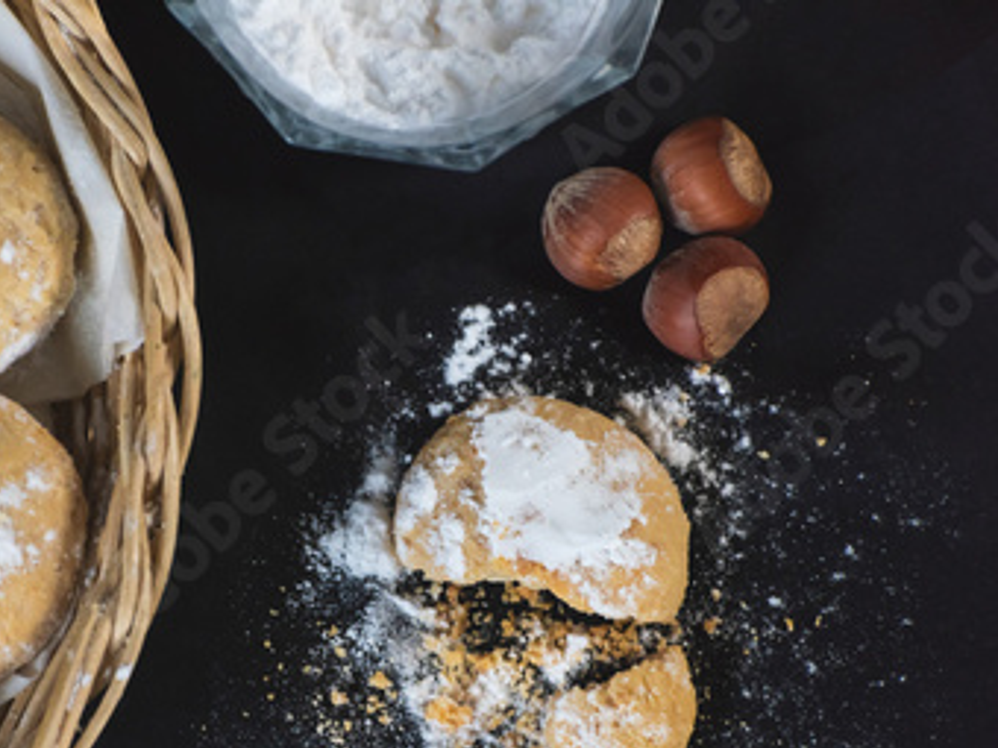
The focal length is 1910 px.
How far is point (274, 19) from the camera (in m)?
0.30
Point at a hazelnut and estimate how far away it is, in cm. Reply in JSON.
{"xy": [705, 297], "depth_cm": 31.4}
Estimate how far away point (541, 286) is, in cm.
32.7
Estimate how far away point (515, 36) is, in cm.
31.2
